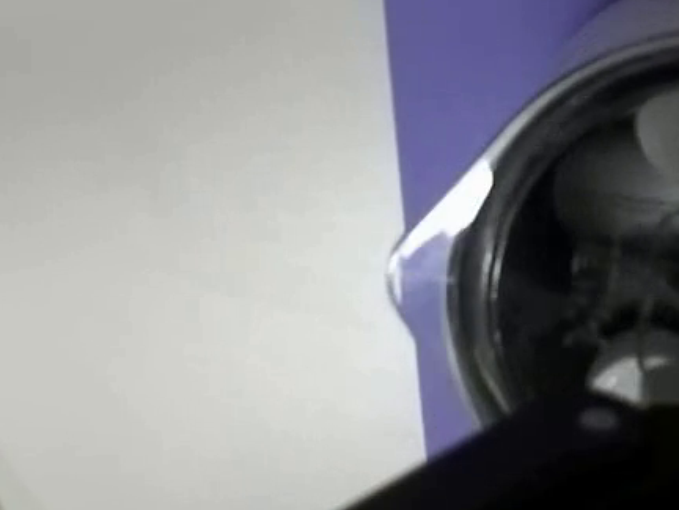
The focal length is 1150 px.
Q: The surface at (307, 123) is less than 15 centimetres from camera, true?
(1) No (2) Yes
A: 1
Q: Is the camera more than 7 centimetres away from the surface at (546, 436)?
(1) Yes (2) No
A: 1
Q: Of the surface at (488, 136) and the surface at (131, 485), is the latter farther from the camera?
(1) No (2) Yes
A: 2
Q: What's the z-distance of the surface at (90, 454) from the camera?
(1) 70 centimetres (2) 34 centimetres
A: 2
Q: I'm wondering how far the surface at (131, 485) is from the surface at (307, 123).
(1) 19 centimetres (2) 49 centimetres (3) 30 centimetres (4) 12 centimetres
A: 4
